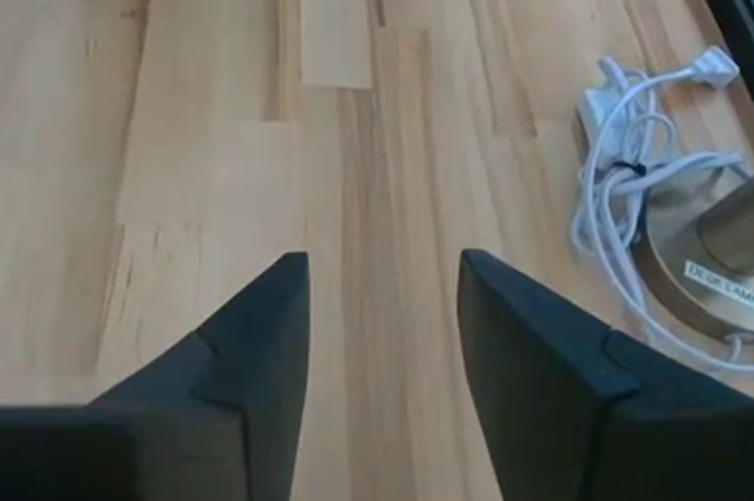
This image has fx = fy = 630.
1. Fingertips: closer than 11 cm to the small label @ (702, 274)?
Nope.
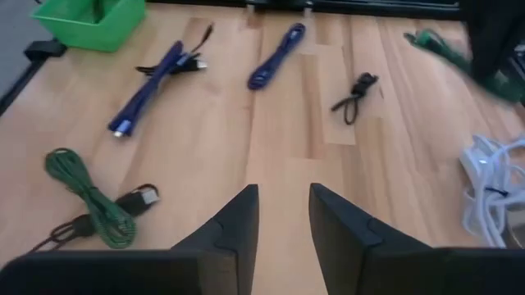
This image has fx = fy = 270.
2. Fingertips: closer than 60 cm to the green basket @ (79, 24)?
Yep.
